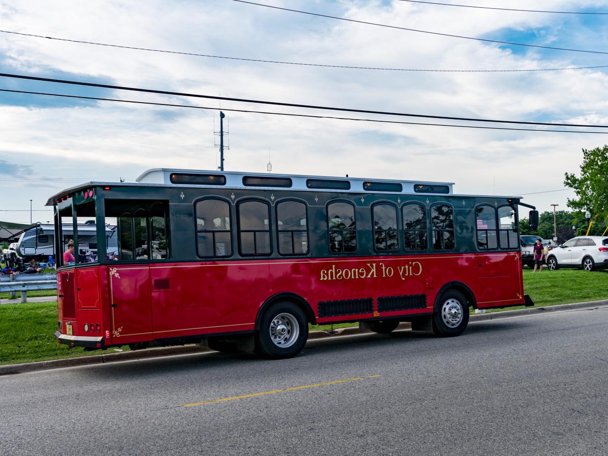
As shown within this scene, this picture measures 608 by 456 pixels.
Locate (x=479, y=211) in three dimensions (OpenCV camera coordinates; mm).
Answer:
(3880, -369, 13572)

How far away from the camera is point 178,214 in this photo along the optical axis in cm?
978

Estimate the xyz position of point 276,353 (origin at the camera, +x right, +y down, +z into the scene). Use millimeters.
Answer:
(-465, 2130, 10449)

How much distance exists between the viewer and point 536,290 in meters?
21.4

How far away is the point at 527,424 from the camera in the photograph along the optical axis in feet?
19.4

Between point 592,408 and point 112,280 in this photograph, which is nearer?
point 592,408

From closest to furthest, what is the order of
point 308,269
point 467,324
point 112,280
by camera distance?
point 112,280 → point 308,269 → point 467,324

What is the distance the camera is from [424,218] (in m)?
12.7

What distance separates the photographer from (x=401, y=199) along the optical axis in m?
12.4

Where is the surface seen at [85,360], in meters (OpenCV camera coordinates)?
(-3.89, 2.36, 10.93)

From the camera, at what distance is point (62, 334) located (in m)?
10.1

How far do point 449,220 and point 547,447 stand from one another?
8.13 meters

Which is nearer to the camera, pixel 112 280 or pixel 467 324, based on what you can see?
pixel 112 280

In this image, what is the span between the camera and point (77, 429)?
6194 millimetres

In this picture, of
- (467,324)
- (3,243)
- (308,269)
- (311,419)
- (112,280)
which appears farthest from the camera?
(3,243)

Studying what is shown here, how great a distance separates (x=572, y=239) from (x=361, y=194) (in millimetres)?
19922

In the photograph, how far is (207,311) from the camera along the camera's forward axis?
9.94 m

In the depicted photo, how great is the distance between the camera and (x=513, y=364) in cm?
891

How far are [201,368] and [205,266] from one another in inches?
64.4

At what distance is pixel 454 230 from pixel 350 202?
2.76 metres

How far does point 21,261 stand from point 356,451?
137 feet

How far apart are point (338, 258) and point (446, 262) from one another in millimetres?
2757

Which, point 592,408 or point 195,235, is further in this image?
point 195,235
